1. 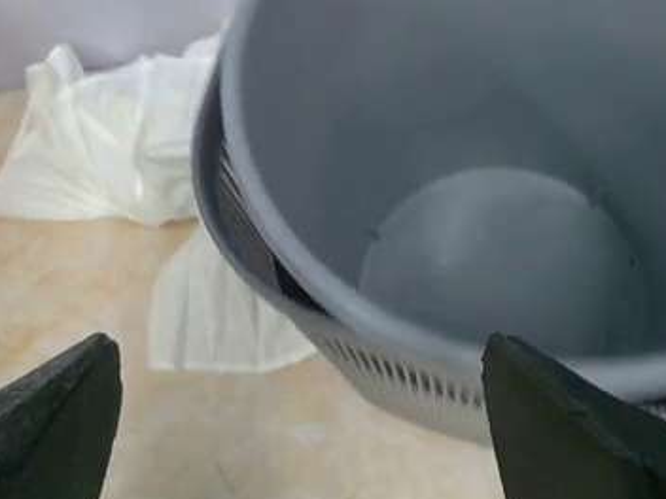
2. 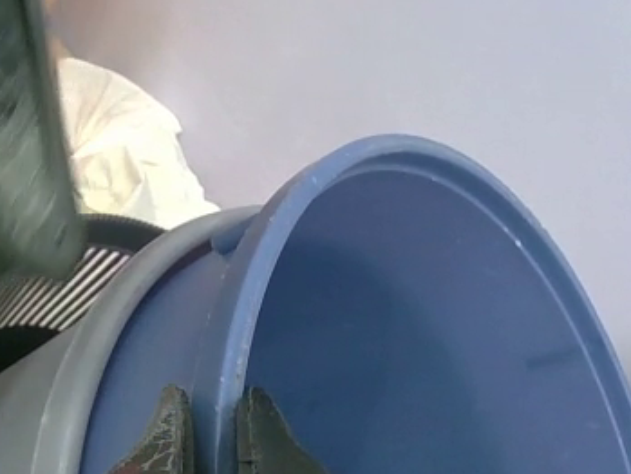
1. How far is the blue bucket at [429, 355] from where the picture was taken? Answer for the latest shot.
27.9 centimetres
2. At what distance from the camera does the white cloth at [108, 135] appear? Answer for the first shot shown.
59.1 centimetres
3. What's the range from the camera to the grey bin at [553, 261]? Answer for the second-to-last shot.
51.7 centimetres
